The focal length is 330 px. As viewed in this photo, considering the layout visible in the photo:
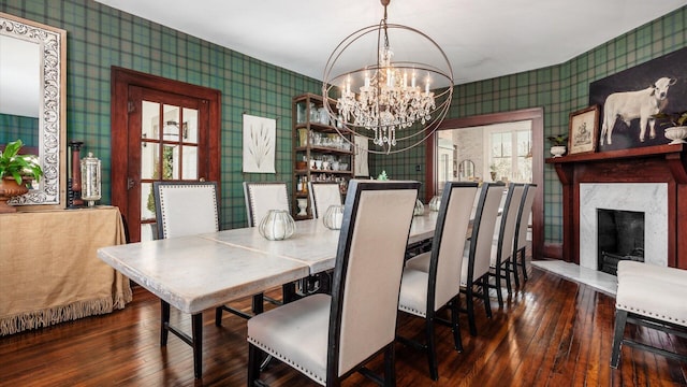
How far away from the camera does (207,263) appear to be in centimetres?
121

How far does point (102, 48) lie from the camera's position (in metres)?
2.92

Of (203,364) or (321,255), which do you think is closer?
(321,255)

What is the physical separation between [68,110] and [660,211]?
540 cm

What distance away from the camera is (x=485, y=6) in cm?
287

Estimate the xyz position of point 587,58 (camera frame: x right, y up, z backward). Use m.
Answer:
(2.91, 1.61, -3.94)

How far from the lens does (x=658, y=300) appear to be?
5.60ft

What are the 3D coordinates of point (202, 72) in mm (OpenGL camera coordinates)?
(-1552, 1328, -3633)

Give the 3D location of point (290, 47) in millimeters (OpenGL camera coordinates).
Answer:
(-610, 1669, -3791)

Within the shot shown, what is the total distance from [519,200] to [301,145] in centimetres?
286

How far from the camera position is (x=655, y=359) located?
6.20ft

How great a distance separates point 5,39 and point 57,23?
39cm

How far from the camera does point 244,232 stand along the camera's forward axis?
2.01m

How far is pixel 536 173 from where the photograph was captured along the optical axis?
459 centimetres

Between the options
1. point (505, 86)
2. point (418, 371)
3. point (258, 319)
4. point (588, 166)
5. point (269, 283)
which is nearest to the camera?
point (269, 283)

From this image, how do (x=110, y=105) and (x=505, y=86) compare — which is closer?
(x=110, y=105)

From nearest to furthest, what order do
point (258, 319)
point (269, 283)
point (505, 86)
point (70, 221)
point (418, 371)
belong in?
point (269, 283) < point (258, 319) < point (418, 371) < point (70, 221) < point (505, 86)

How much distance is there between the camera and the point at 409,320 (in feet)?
7.91

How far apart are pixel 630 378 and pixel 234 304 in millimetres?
2589

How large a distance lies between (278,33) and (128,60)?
144 cm

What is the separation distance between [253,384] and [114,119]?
2.82 meters

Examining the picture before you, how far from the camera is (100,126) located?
294cm
